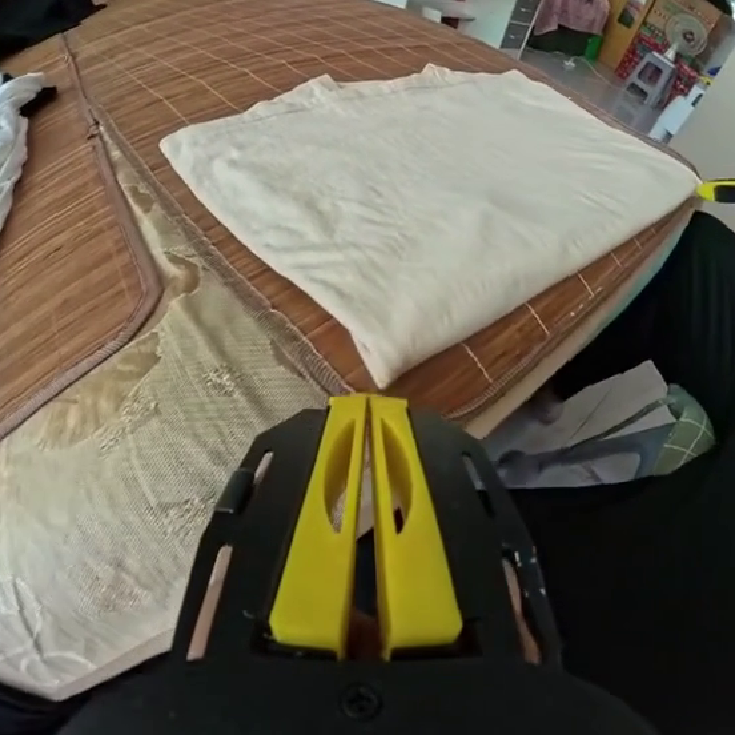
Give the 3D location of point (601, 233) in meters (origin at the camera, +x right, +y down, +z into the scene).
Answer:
(0.209, -0.124, 0.292)

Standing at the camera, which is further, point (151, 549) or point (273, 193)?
point (273, 193)

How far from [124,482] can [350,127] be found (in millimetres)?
400

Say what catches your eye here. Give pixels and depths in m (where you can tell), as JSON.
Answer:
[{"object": "bamboo mat", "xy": [224, 45]}, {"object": "beige short sleeve", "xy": [424, 204], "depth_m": 0.301}, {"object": "patterned sheet", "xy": [103, 478], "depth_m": 0.153}]

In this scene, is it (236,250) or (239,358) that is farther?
(236,250)

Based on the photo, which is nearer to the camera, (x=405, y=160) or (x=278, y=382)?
(x=278, y=382)

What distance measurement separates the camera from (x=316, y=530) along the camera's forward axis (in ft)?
0.242

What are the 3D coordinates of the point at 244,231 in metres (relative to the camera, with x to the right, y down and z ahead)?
(-0.094, -0.107, 0.274)

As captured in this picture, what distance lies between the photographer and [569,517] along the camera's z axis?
0.235m

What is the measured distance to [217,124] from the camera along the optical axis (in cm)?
35.0

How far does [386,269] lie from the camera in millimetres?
246

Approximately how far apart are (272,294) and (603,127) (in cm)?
57.7

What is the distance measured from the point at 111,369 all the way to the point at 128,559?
0.116 meters

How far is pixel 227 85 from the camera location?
0.411m

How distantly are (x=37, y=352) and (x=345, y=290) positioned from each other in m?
0.232

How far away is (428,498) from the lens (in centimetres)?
8.2

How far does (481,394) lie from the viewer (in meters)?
0.211

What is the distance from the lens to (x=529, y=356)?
0.227m
